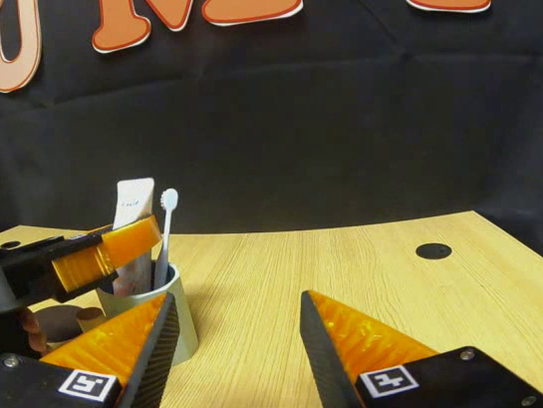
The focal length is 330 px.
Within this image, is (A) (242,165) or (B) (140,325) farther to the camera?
(A) (242,165)

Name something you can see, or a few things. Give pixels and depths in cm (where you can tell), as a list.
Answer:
- cup [182, 311]
- counter [390, 291]: 34.6 cm

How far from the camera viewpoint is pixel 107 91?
470 millimetres

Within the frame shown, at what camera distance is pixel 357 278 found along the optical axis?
38.8 cm

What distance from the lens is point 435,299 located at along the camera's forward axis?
31.0 cm

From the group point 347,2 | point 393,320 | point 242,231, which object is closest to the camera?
point 393,320

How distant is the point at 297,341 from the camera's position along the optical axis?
28.5 centimetres

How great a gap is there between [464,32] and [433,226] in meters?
0.351

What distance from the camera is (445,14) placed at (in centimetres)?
33.7

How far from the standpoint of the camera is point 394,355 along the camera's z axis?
0.094 metres

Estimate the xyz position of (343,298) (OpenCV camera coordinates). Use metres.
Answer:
(0.084, 0.124, 0.348)

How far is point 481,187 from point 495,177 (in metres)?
0.034

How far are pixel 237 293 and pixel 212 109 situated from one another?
0.310 metres

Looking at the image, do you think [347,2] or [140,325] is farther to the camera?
[347,2]

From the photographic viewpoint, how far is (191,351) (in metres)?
0.270

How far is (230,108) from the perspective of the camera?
465mm

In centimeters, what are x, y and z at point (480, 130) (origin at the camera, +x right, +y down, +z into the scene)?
(34.4, -11.7, 42.5)

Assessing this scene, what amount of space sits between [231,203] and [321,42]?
33.4 cm
